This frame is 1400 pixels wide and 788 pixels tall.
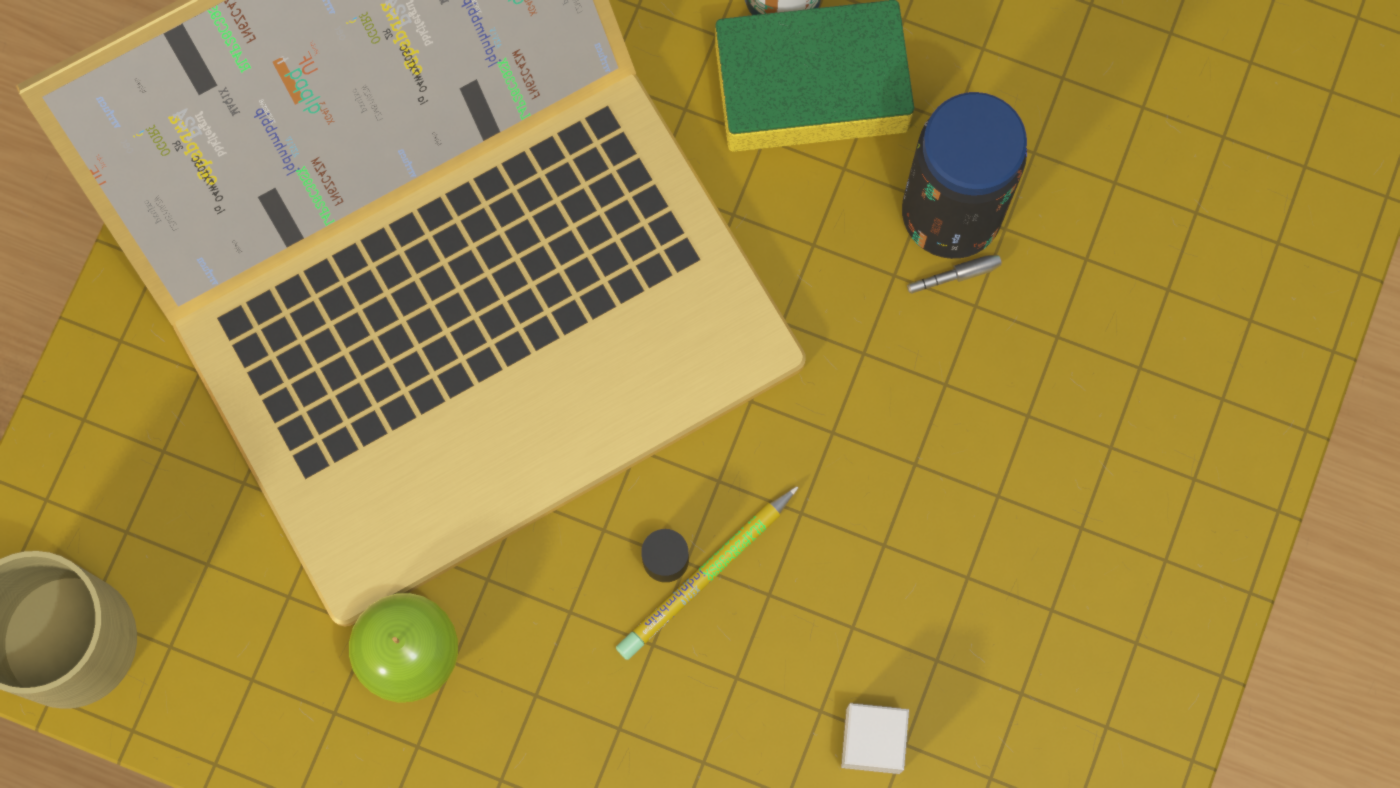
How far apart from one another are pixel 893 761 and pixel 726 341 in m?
0.262

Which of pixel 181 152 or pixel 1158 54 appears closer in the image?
pixel 181 152

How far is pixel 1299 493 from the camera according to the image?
1.352m

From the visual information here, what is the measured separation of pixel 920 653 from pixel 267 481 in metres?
0.388

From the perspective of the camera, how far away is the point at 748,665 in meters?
1.330

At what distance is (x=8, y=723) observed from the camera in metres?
1.970

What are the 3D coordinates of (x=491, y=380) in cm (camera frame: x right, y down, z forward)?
(-12.1, -0.8, 135.7)

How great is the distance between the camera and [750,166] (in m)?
1.399

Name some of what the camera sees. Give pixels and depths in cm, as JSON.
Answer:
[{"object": "block", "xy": [875, 738], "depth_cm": 128.7}, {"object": "plug", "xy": [958, 273], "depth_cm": 137.3}]

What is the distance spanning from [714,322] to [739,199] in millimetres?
82

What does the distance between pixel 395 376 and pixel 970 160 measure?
35.7 centimetres

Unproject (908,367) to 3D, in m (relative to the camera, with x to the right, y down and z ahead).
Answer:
(0.122, -0.016, 1.370)

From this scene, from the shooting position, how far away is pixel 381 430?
134.9 cm

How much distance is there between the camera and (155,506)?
135.3 cm

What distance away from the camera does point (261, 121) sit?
4.268ft

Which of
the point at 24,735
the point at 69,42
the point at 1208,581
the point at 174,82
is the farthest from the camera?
the point at 69,42

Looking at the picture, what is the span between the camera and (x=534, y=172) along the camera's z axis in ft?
4.543

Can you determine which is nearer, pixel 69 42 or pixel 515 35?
pixel 515 35
